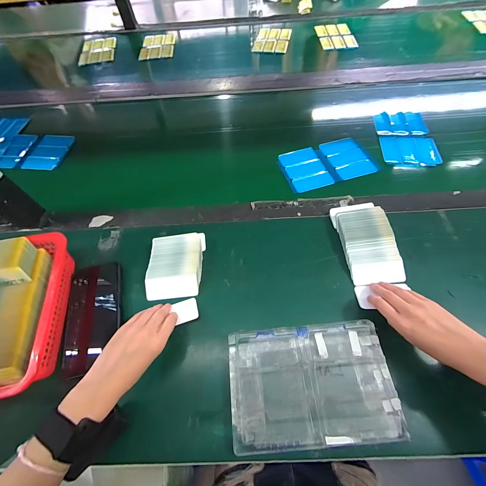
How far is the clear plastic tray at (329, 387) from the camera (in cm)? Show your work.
Opposite edges: (230, 409), (398, 394)
True span ≈ 22.2 cm
Span in the image = √((398 − 230)² + (409 − 394)²) = 169 px
Focal length ≈ 240 px
Depth = focal length × true span ÷ span in the image = 240 × 22.2 ÷ 169 = 31.5 cm
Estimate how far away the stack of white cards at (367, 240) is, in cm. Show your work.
Opposite edges: (357, 204), (385, 282)
True span ≈ 14.2 cm
Span in the image = √((385 − 357)² + (282 − 204)²) = 83 px
Depth = focal length × true span ÷ span in the image = 240 × 14.2 ÷ 83 = 41.1 cm
